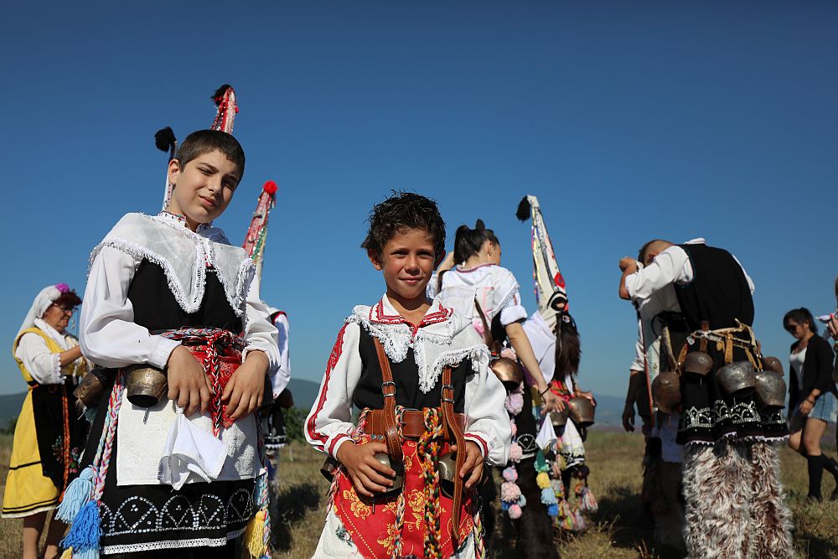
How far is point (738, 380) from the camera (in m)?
3.826
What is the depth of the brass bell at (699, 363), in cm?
399.8
